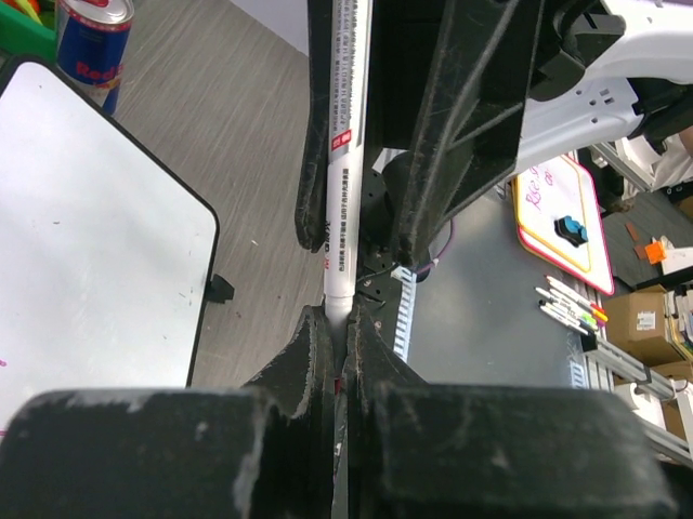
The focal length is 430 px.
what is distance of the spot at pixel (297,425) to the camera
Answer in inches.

1.7

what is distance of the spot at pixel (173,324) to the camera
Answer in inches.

13.7

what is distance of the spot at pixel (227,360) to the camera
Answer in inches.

16.0

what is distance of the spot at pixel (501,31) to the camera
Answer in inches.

4.8

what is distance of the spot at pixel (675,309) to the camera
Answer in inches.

81.6

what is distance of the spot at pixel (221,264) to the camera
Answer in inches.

17.4

